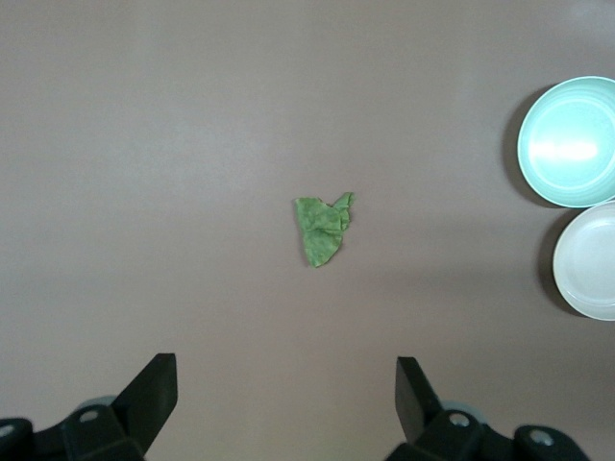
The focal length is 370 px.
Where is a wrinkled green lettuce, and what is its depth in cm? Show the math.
Location: (324, 230)
Edge pixels: (324, 202), (330, 259)
Span in the image = √((330 - 324)² + (259 - 202)²) = 57 px
Real span ≈ 9.6 cm
Distance = focal length · real span / span in the image = 370 · 9.6 / 57 = 62.3 cm
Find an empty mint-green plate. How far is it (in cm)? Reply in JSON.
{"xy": [572, 140], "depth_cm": 59.4}
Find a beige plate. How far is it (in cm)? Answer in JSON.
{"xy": [591, 264], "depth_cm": 61.6}
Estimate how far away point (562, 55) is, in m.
0.583
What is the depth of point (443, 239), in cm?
62.5
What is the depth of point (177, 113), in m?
0.616
